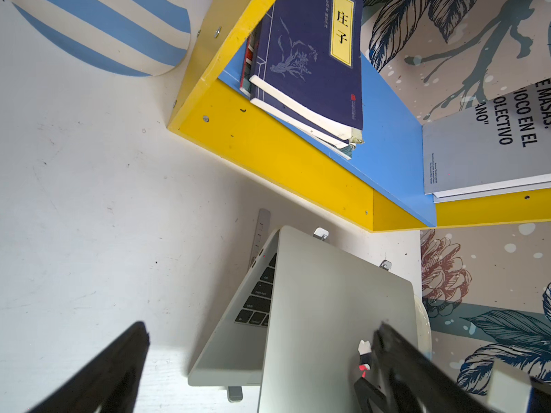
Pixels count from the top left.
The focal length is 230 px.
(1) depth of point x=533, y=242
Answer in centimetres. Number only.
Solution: 64.8
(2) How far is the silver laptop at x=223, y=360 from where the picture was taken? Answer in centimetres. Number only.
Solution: 27.7
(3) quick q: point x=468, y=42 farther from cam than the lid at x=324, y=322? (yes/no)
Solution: yes
